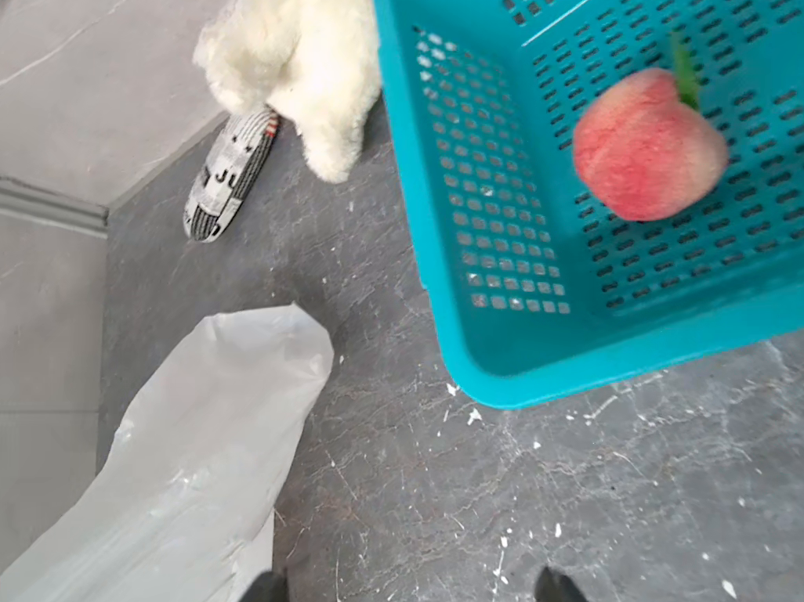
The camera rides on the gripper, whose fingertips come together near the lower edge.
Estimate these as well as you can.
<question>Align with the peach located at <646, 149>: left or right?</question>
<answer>Confirmed: right.</answer>
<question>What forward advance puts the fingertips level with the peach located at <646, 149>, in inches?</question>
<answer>7.0 in ahead.</answer>
